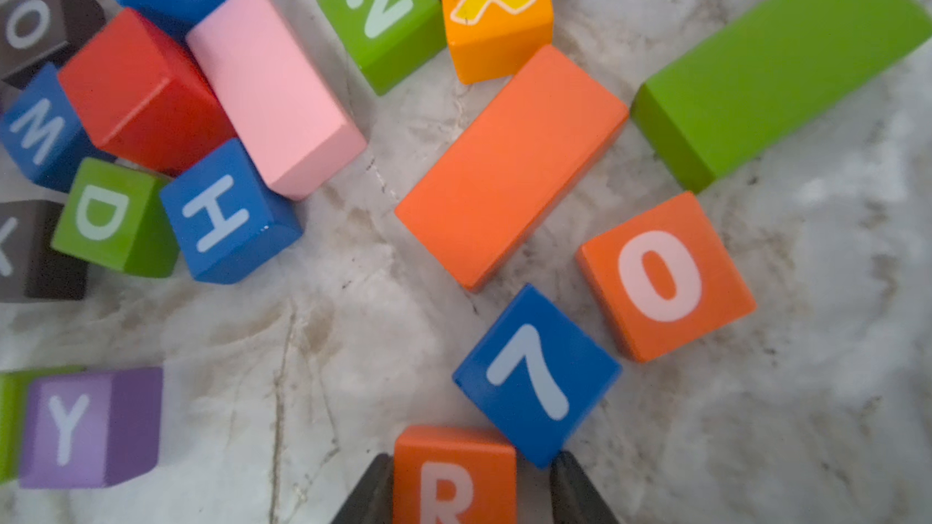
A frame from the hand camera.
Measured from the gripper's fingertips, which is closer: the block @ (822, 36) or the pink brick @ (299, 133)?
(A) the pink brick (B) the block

(A) the pink brick

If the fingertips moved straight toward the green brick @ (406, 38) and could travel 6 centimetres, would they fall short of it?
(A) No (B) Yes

(B) Yes

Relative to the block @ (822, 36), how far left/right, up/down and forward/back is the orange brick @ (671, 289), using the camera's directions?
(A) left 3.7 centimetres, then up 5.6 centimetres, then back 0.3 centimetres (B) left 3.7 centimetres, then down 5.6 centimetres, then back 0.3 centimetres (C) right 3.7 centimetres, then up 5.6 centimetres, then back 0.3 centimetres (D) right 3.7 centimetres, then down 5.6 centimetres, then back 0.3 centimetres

(B) left 3.7 centimetres, then down 5.6 centimetres, then back 0.3 centimetres

